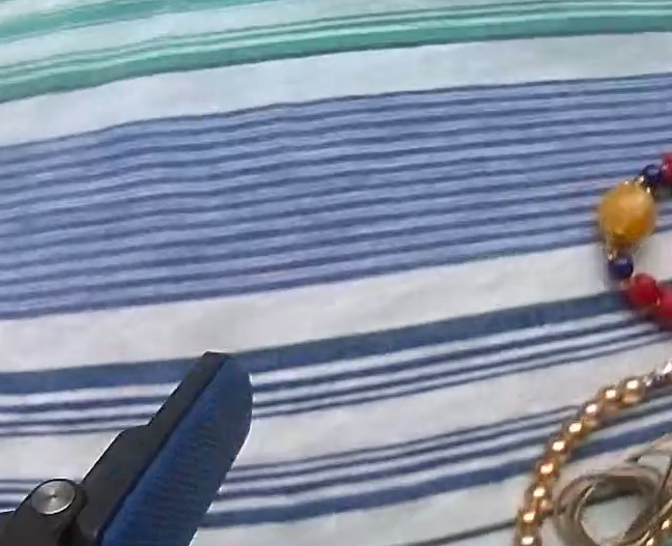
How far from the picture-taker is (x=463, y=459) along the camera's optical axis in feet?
0.528

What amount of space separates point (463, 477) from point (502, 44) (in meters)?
0.125

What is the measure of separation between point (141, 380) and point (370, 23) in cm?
12.0

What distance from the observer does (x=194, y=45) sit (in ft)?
0.583

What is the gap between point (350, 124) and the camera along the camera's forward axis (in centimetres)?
17.4

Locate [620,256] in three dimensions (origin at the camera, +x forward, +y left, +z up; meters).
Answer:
(0.162, -0.077, 0.003)

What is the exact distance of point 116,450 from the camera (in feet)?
0.299

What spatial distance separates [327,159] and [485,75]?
53mm

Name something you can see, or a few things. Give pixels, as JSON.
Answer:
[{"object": "gold bead chain", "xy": [622, 489]}]

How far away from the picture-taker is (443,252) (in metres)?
0.169

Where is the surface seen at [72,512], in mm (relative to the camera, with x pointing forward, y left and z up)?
(77, 37, -32)

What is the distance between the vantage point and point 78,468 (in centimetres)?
16.2

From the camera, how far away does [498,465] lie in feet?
0.527

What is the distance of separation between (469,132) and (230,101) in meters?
0.068

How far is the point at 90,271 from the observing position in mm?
169
